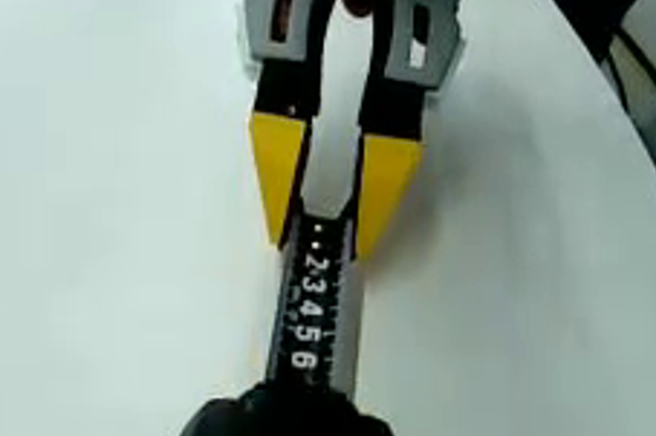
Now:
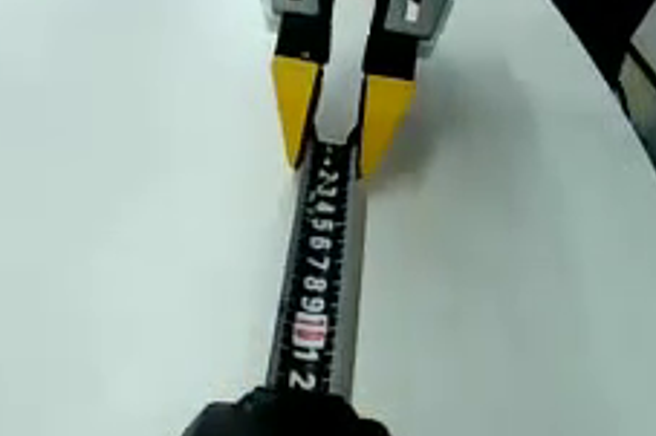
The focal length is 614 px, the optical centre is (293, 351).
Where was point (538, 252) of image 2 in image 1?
[537, 249]
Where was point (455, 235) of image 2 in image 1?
[452, 233]
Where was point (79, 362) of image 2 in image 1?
[77, 364]
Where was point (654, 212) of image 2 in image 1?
[653, 207]
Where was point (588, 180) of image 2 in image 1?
[586, 176]
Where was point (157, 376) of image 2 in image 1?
[155, 378]
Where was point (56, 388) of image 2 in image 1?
[54, 390]
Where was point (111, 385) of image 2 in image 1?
[109, 387]
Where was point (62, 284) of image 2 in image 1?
[59, 286]
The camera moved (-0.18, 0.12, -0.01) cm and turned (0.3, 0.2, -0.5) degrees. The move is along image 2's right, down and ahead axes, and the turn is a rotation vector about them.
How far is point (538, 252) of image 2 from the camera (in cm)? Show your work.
In image 1: (537, 249)
Lens distortion: too large to triangulate
Estimated depth: about 25.8 cm
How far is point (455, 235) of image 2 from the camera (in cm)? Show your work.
In image 1: (452, 233)
Lens distortion: small
Without the rotation = (452, 233) rotated by (-0.3, -0.2, 0.5) degrees = (451, 238)
Parallax in x = 451 - 455 = -4 px, too small to triangulate
Estimated depth: about 26.0 cm
